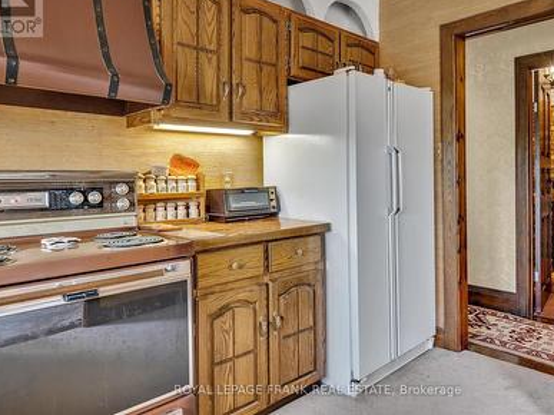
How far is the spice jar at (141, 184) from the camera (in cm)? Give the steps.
Opposite edges: (140, 172), (140, 194)
Physical size ~ 11.8 cm
Size in pixels = 194 - 172 = 22 px
Focal length ~ 430 px
Depth = focal length * physical size / size in pixels = 430 * 11.8 / 22 = 230.6 cm
